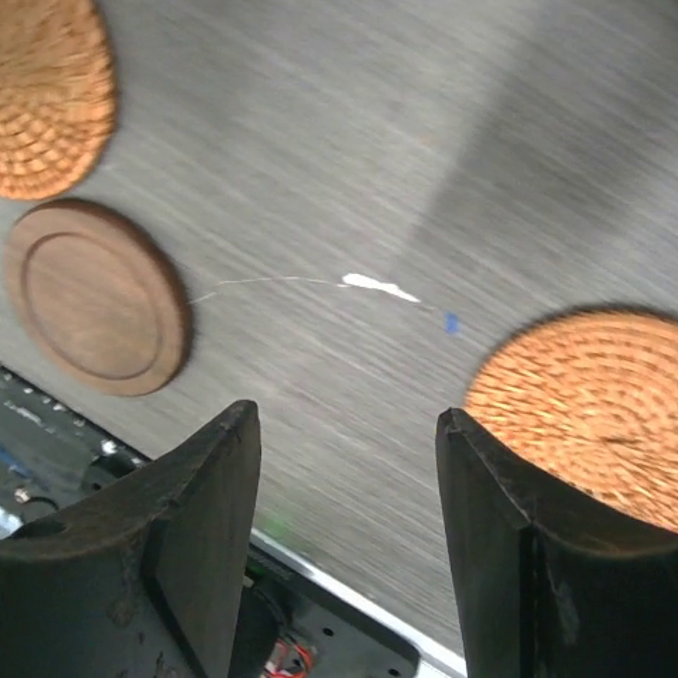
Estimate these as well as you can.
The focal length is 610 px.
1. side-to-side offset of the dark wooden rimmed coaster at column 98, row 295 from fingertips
10.8 centimeters left
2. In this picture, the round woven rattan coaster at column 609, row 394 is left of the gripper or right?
right
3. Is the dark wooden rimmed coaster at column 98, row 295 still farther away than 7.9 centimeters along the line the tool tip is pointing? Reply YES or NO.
YES
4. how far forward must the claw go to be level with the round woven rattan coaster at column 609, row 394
3.9 centimeters
